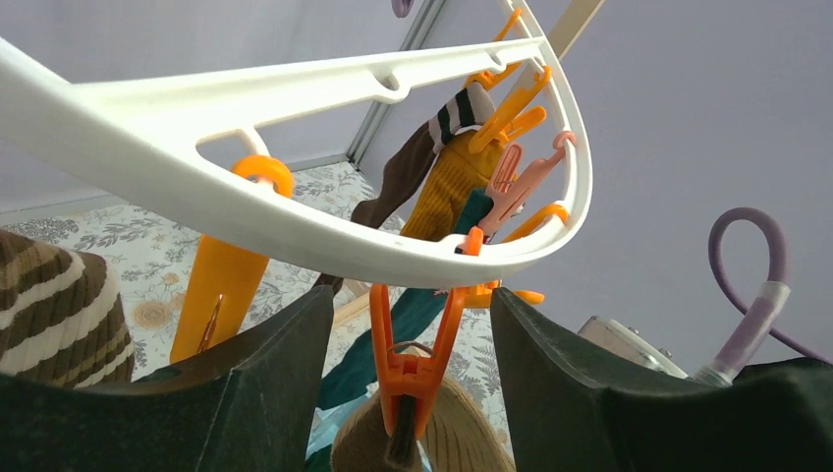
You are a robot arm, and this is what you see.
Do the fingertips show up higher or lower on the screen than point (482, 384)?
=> Higher.
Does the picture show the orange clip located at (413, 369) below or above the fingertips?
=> Below.
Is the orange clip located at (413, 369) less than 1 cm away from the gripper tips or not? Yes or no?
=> No.
